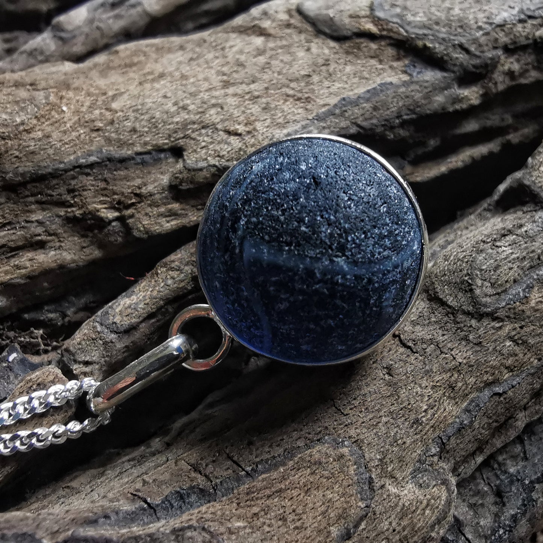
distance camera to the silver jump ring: 3 in
